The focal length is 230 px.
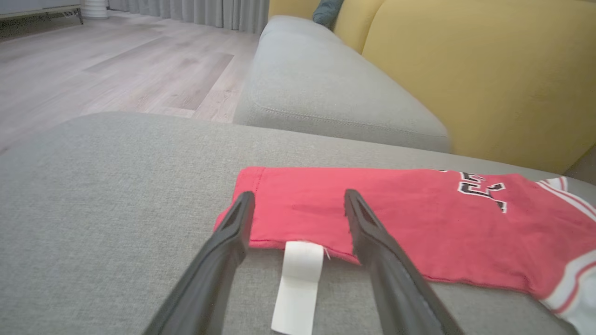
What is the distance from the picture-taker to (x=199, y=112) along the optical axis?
110.8 cm

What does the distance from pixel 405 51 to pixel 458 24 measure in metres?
0.27

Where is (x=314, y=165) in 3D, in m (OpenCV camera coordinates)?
(0.021, -0.014, 0.275)

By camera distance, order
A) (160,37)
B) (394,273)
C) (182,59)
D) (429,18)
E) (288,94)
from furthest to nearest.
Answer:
(160,37)
(182,59)
(429,18)
(288,94)
(394,273)

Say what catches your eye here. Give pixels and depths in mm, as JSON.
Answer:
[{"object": "wooden floor", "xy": [116, 69], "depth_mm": 1341}]

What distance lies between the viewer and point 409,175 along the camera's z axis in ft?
0.79

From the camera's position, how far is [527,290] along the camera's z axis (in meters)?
0.18

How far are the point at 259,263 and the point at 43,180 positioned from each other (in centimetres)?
21.5

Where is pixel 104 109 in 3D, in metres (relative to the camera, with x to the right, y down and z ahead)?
(-0.859, -0.302, 0.979)

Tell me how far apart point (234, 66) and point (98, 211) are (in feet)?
6.16

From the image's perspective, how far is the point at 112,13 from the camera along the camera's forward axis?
2.65 m

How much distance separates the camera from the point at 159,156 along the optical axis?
245mm

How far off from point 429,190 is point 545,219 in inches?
4.84

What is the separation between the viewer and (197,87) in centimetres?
133.6

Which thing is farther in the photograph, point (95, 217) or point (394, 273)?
point (95, 217)

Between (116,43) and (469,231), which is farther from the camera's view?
(116,43)

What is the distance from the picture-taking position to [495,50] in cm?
53.2

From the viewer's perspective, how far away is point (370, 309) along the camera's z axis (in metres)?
0.15
